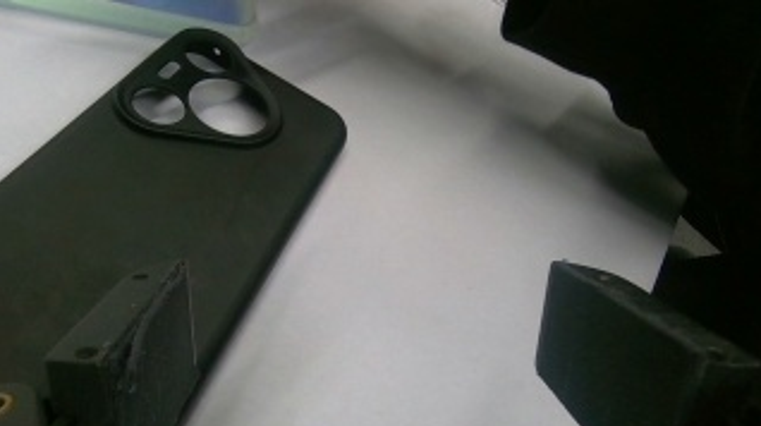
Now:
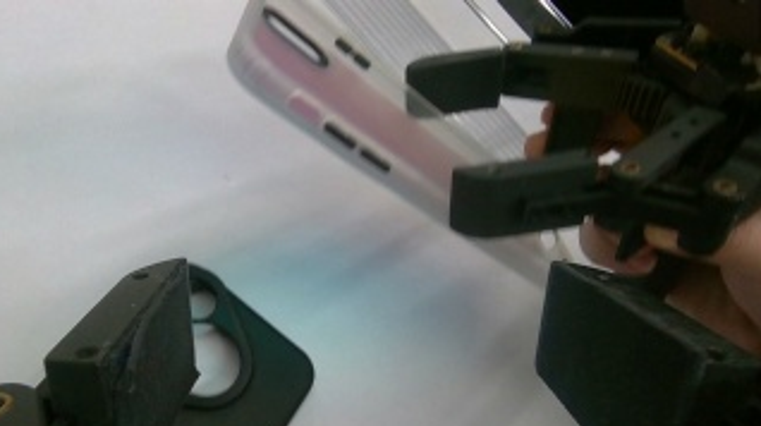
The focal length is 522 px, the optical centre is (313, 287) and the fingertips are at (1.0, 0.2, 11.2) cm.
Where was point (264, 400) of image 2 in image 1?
[295, 145]
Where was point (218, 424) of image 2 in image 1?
[255, 161]
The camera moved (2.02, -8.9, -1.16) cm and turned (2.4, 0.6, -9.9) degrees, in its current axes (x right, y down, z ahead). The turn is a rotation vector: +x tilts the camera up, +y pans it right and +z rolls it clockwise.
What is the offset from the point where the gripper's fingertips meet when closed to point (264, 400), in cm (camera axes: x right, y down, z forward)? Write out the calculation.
Same point in image 1: (295, 145)
Lens distortion: small
Without the rotation = (295, 145) rotated by (-2.4, -0.6, 9.9) degrees = (312, 167)
Disparity in y = 167 - 400 = -233 px
Pixels from centre = 167 - 287 = -120 px
Depth = (focal length × move down - pixels from centre × move ahead) / disparity = (522 × (-8.9) - (-120) × (-1.16)) / (-233) = (-4645.8 - 139.2) / (-233) = -4785 / (-233) = 20.5 cm
Right of the camera = (x - centre x) × depth / focal length = (264 - 313) × 20.5 / 522 = -1.9 cm
Down from the camera = (y - centre y) × depth / focal length = (400 - 287) × 20.5 / 522 = 4.4 cm
From the fingertips = (right, down, depth) - fingertips = (-1.9, 4.4, 20.5) - (1.0, 0.2, 11.2) = (-2.9, 4.2, 9.3) cm
Is that point where the fingertips would close? no
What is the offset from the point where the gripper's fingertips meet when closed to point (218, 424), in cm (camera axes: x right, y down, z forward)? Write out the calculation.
Same point in image 1: (255, 161)
Lens distortion: small
Without the rotation = (255, 161) rotated by (-2.4, -0.6, 9.9) degrees = (271, 175)
Disparity in y = 175 - 424 = -249 px
Pixels from centre = 175 - 287 = -112 px
Depth = (focal length × move down - pixels from centre × move ahead) / disparity = (522 × (-8.9) - (-112) × (-1.16)) / (-249) = (-4645.8 - 129.92) / (-249) = -4775.72 / (-249) = 19.2 cm
Right of the camera = (x - centre x) × depth / focal length = (218 - 313) × 19.2 / 522 = -3.5 cm
Down from the camera = (y - centre y) × depth / focal length = (424 - 287) × 19.2 / 522 = 5.0 cm
From the fingertips = (right, down, depth) - fingertips = (-3.5, 5.0, 19.2) - (1.0, 0.2, 11.2) = (-4.5, 4.8, 8.0) cm
Is that point where the fingertips would close? no
